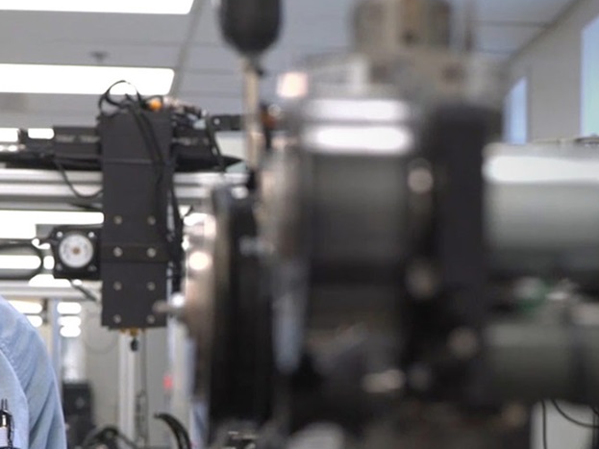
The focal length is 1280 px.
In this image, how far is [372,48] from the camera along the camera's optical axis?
1.68 feet

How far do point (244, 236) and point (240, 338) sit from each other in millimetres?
43

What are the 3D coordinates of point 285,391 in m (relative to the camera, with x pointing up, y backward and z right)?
(-0.07, -0.53, -0.01)

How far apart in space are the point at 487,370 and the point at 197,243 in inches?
5.8

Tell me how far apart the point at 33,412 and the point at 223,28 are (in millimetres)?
950

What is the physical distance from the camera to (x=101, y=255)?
241 cm

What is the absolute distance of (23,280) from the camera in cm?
367

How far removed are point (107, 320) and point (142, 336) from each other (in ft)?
3.89

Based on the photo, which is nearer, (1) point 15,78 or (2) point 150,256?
(2) point 150,256

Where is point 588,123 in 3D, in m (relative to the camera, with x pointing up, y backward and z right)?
(0.27, -3.42, 0.77)

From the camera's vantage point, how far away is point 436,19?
20.2 inches

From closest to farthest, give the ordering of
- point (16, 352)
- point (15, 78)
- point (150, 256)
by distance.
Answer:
point (16, 352)
point (150, 256)
point (15, 78)

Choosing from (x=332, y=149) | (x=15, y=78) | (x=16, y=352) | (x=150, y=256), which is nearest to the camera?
(x=332, y=149)

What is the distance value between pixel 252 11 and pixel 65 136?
6.26ft

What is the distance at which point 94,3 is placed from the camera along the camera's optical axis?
4379 millimetres

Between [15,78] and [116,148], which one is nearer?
[116,148]

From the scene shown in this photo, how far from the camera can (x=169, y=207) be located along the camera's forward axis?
2.40 m

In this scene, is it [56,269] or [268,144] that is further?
[56,269]

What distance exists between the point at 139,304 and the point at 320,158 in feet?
6.43

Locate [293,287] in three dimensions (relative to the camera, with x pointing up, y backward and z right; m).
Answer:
(-0.03, -0.51, 0.00)

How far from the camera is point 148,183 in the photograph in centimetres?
239

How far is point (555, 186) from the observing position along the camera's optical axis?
0.51 meters

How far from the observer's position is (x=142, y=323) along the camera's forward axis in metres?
2.37
